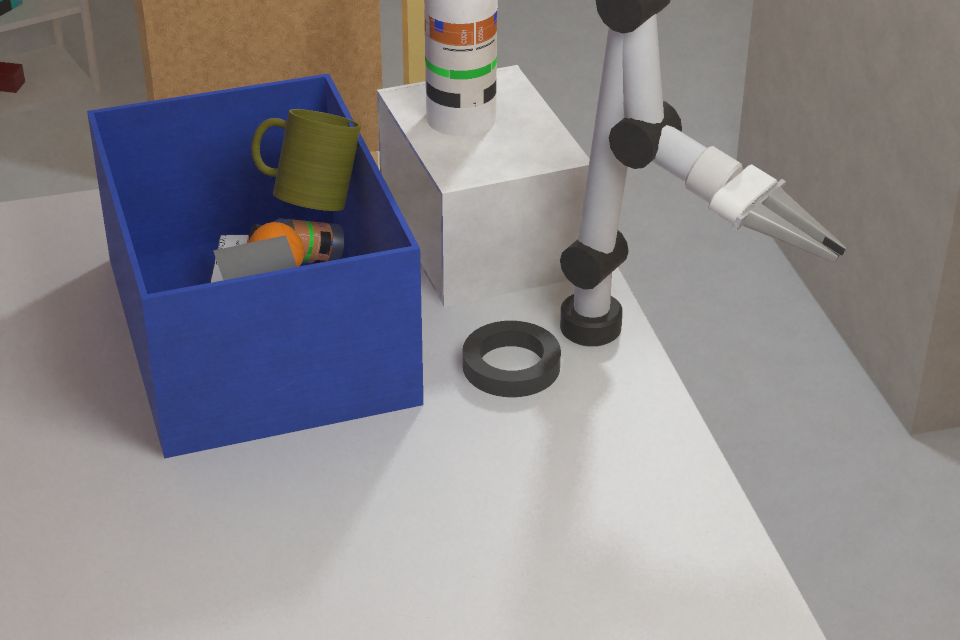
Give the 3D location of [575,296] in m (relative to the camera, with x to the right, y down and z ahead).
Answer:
(0.114, -0.028, 2.108)

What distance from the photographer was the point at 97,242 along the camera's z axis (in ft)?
7.522

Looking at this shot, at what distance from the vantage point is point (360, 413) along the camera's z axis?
2010mm

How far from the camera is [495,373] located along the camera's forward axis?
2041 millimetres

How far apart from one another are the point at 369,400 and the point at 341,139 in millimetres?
306

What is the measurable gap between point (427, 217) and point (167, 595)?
2.367 feet

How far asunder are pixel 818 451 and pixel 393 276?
1400 millimetres

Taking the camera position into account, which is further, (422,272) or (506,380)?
(422,272)

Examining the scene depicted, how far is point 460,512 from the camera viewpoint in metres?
1.891

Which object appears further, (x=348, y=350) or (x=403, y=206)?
(x=403, y=206)

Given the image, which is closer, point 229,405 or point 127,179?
point 229,405

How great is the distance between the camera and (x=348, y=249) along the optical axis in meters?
2.261

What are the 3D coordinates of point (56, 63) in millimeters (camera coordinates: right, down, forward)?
(-999, -605, 4167)

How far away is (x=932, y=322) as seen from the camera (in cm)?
297.8

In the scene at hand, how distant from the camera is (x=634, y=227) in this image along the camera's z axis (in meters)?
3.652

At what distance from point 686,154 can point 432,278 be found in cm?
44.3

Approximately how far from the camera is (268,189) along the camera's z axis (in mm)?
2266
